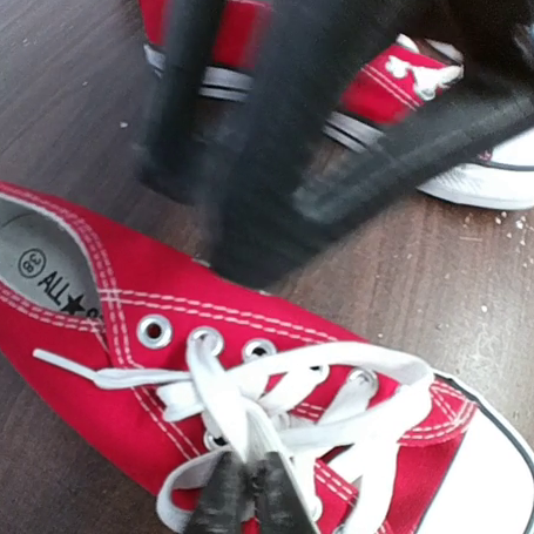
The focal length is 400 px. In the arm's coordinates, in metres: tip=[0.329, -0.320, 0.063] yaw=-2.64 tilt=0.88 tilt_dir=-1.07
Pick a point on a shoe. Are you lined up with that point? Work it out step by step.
Shoe: at (174, 366)
Where the gripper would land if it went straight down: (250, 468)
Offset right in the picture ≈ -0.021 m
Offset up in the picture ≈ 0.028 m
Picture right, in the arm's axes = (cos(yaw), sin(yaw)) = (cos(-2.64), sin(-2.64)) = (-0.877, -0.481)
Picture up, in the arm's axes = (-sin(yaw), cos(yaw)) = (0.481, -0.877)
Move = offset right * picture right + offset up * picture up = -0.021 * (-0.877, -0.481) + 0.028 * (0.481, -0.877) = (0.032, -0.014) m
Target = tip + move = (0.329, -0.320) + (0.032, -0.014) = (0.361, -0.334) m
Length of the move = sqrt(0.032^2 + (-0.014)^2) = 0.035 m
Lined up (within 0.02 m)? 0.035 >= 0.02, so no
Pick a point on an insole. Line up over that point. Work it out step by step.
Insole: at (33, 255)
Where the gripper would land if it went straight down: (250, 468)
Offset right in the picture ≈ -0.092 m
Offset up in the picture ≈ 0.076 m
Picture right, in the arm's axes = (cos(yaw), sin(yaw)) = (cos(-2.64), sin(-2.64)) = (-0.877, -0.481)
Picture up, in the arm's axes = (-sin(yaw), cos(yaw)) = (0.481, -0.877)
Move = offset right * picture right + offset up * picture up = -0.092 * (-0.877, -0.481) + 0.076 * (0.481, -0.877) = (0.117, -0.022) m
Target = tip + move = (0.329, -0.320) + (0.117, -0.022) = (0.446, -0.342) m
Length of the move = sqrt(0.117^2 + (-0.022)^2) = 0.119 m
Lined up before the move (within 0.02 m)? 0.119 >= 0.02, so no
